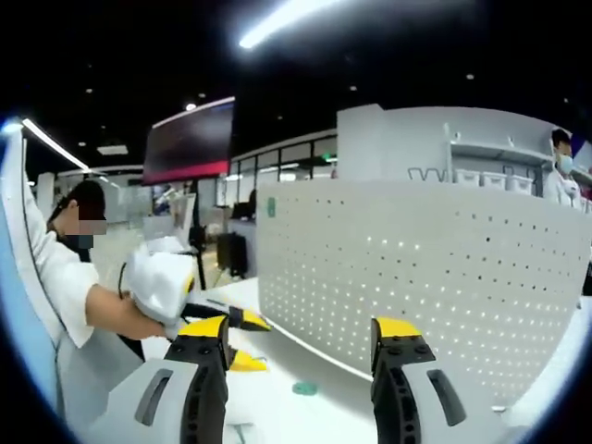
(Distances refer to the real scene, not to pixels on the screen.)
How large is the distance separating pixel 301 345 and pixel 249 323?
0.24 m

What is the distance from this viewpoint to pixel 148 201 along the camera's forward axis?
161.78 inches

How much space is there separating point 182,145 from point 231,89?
223.9cm

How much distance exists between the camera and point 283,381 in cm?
29.4

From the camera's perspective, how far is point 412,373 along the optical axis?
0.149 ft

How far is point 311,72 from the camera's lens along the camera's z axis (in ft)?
5.96

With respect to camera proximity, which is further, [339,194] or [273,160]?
[273,160]

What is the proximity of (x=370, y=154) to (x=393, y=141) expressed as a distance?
43.5 centimetres

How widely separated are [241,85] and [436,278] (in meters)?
2.98

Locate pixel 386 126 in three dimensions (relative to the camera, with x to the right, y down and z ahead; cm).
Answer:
(129.7, -154.2, 244.8)

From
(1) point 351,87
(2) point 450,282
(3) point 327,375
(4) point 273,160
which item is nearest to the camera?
(2) point 450,282

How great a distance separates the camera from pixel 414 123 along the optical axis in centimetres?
213.5

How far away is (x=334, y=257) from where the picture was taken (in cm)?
33.3

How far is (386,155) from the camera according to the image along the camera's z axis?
2.50m

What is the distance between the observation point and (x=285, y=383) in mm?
290

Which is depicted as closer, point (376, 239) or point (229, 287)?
point (376, 239)

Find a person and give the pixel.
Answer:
(65, 277)

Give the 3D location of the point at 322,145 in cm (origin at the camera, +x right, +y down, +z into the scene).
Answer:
(48.3, -178.0, 391.4)
